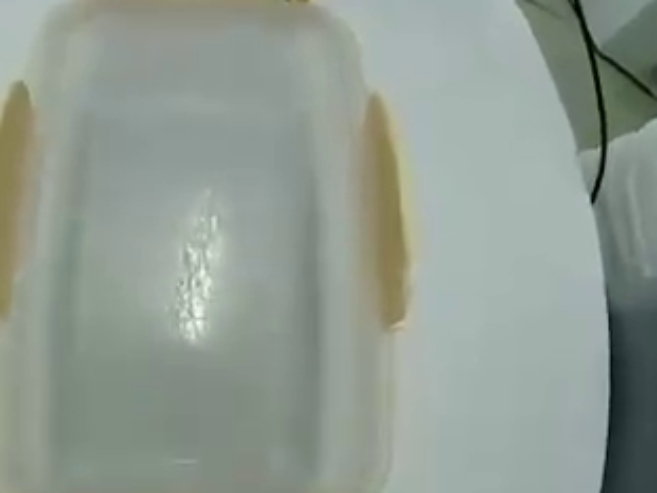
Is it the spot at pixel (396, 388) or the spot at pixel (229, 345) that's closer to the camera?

spot at pixel (229, 345)

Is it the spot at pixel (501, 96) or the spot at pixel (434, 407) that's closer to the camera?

spot at pixel (434, 407)

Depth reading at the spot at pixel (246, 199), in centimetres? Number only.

18.0

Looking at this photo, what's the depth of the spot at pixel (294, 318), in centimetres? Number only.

17.1

